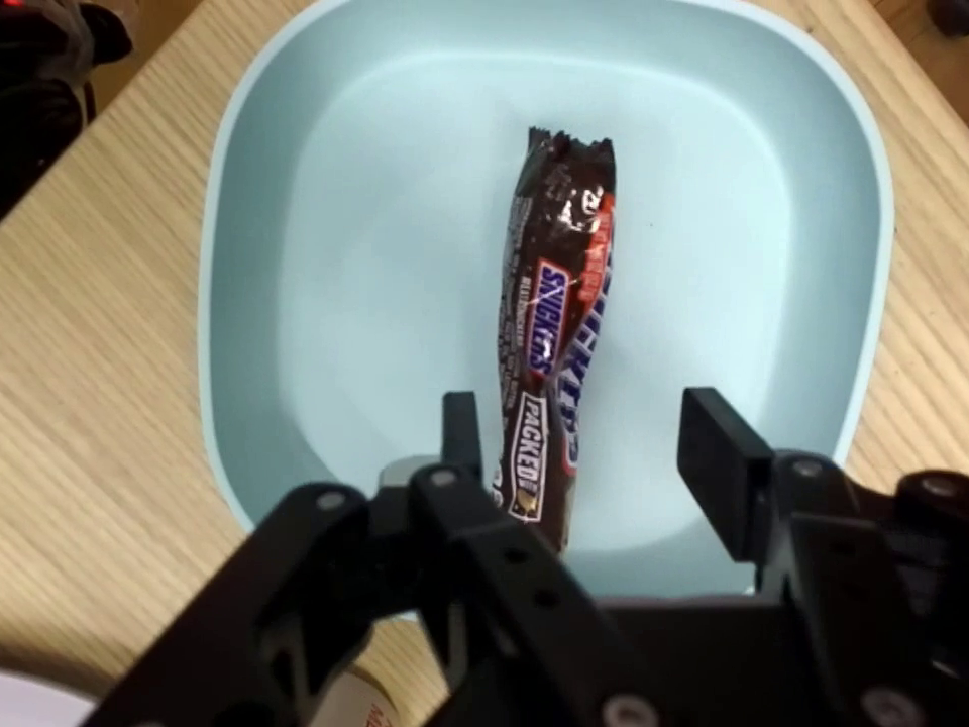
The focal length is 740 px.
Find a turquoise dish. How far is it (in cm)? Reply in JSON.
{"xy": [390, 251], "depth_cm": 23.2}
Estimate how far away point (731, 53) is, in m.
0.198
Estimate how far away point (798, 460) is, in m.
0.125
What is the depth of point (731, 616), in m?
0.091
